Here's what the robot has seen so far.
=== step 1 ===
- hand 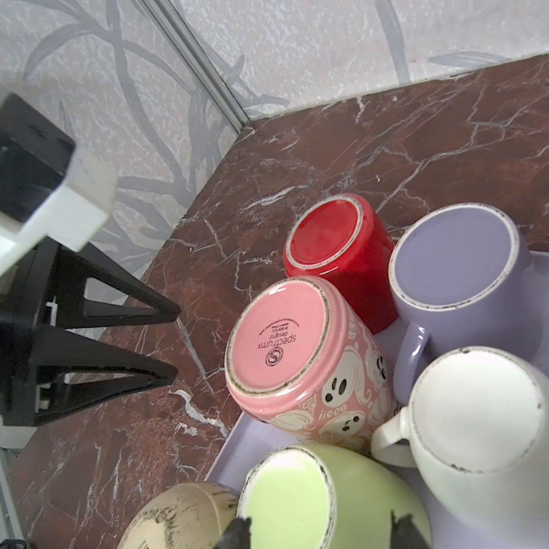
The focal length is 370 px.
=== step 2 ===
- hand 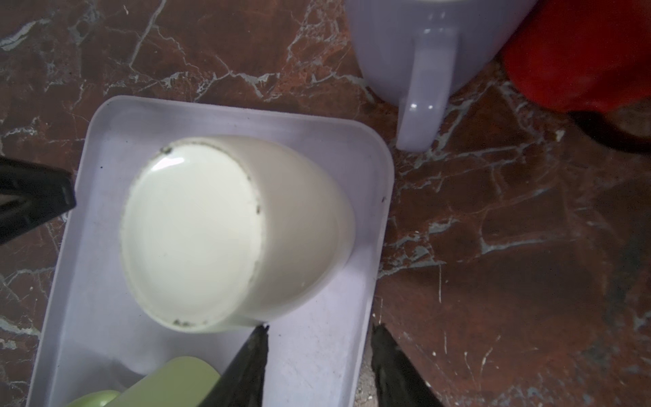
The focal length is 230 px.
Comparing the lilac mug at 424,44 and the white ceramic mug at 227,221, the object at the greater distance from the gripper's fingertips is the lilac mug.
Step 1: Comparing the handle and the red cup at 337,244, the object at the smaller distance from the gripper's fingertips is the handle.
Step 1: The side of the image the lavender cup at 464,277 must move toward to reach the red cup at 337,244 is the left.
